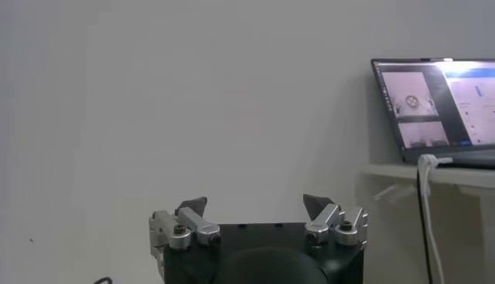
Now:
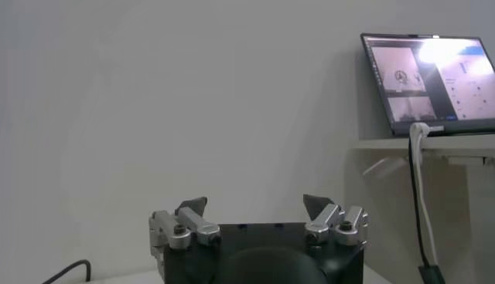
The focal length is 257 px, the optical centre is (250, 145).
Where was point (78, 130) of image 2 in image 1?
[101, 155]
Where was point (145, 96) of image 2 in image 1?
[163, 124]
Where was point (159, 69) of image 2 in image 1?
[176, 98]
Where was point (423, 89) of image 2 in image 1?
[435, 113]
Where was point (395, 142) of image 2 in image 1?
[404, 170]
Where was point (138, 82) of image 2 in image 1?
[156, 111]
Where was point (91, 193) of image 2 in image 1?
[112, 214]
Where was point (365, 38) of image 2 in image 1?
[375, 63]
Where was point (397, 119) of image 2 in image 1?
[407, 145]
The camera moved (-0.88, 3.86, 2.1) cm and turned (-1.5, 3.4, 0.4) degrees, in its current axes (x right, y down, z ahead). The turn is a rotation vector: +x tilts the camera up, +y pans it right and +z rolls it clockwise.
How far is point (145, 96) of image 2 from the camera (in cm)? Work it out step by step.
In image 1: (163, 124)
Lens distortion: small
With the camera's turn undone = (163, 124) rotated by (1.5, -3.4, -0.4) degrees = (145, 117)
Parallax in y = 117 - 96 = 21 px
Pixels from centre = 117 - 145 = -28 px
Depth = (focal length * move down - pixels from centre * move ahead) / parallax = (257 * 3.86 - (-28) * 2.1) / 21 = (992.02 - (-58.8)) / 21 = 1050.82 / 21 = 50.0 cm
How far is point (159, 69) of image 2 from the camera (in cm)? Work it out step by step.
In image 1: (176, 98)
Lens distortion: small
With the camera's turn undone = (176, 98) rotated by (1.5, -3.4, -0.4) degrees = (158, 91)
Parallax in y = 91 - 69 = 22 px
Pixels from centre = 91 - 145 = -54 px
Depth = (focal length * move down - pixels from centre * move ahead) / parallax = (257 * 3.86 - (-54) * 2.1) / 22 = (992.02 - (-113.4)) / 22 = 1105.42 / 22 = 50.2 cm
